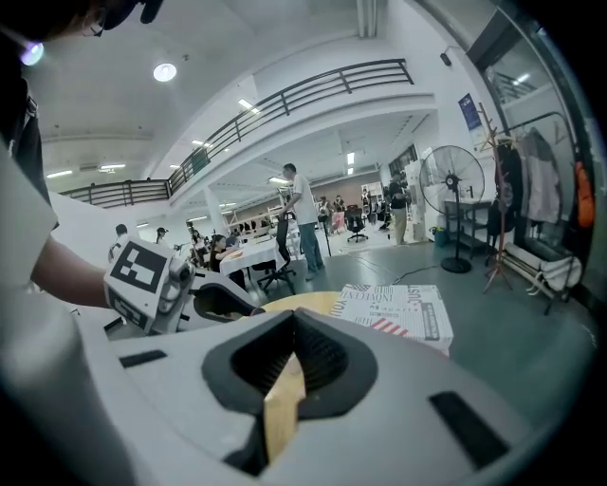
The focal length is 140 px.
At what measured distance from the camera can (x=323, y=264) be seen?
2573 mm

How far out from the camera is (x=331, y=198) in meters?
5.214

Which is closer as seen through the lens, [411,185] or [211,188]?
[411,185]

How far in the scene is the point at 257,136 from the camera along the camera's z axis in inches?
94.52

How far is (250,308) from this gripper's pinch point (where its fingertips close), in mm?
114

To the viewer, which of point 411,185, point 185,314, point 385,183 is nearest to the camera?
point 185,314

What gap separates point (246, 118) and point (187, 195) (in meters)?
2.790

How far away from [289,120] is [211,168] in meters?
2.162

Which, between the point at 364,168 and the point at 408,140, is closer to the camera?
the point at 408,140

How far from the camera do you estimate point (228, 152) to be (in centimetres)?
270.0

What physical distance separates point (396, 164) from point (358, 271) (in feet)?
15.591

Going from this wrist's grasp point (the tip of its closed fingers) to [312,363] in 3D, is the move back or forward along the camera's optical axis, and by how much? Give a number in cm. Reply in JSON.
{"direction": "back", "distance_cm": 2.6}

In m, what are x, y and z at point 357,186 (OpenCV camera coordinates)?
(2.238, -2.081, 4.843)

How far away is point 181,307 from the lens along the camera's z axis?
13.8 centimetres

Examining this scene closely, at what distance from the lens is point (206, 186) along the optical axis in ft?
10.795

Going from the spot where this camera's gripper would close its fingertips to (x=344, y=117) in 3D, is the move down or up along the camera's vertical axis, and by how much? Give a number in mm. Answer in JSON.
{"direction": "up", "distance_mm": 2180}

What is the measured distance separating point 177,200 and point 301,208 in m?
4.490

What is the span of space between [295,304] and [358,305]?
27.3 centimetres

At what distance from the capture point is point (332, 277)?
2.071 meters

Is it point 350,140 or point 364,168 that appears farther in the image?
point 364,168

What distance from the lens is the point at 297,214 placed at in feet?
6.883

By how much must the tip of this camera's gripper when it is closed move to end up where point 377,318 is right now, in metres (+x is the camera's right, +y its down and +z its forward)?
(0.173, 0.103, 0.146)

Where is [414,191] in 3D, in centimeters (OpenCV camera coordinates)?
(238.1, -103.9, 230.1)

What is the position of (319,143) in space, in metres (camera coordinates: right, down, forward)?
(0.550, -2.388, 3.024)

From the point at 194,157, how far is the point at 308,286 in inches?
182.40

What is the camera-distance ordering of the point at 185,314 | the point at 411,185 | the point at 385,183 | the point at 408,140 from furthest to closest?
the point at 385,183 → the point at 408,140 → the point at 411,185 → the point at 185,314

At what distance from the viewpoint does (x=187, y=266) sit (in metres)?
0.161
